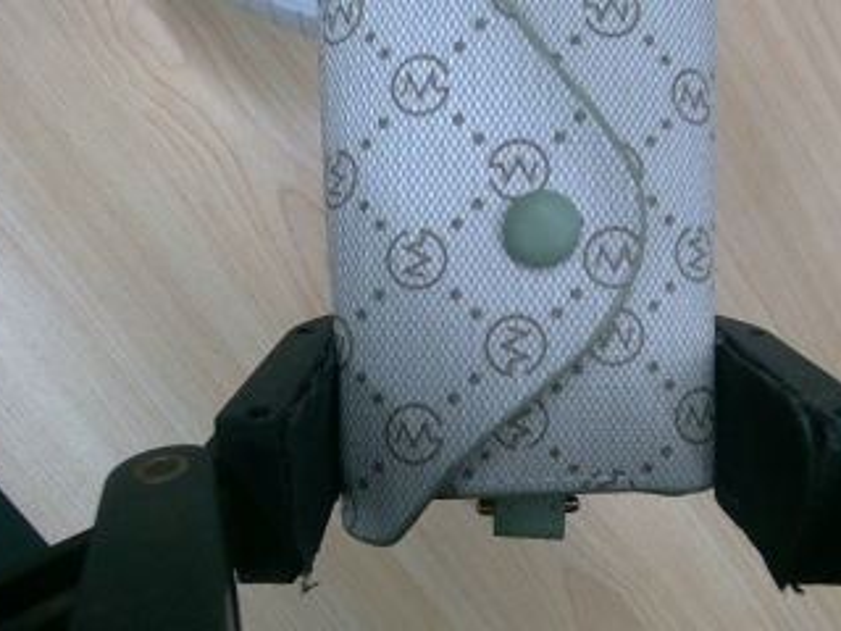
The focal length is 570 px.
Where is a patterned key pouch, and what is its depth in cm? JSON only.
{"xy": [516, 224], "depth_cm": 6.9}
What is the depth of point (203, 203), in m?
0.20
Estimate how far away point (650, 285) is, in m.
0.07
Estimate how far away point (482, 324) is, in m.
0.07
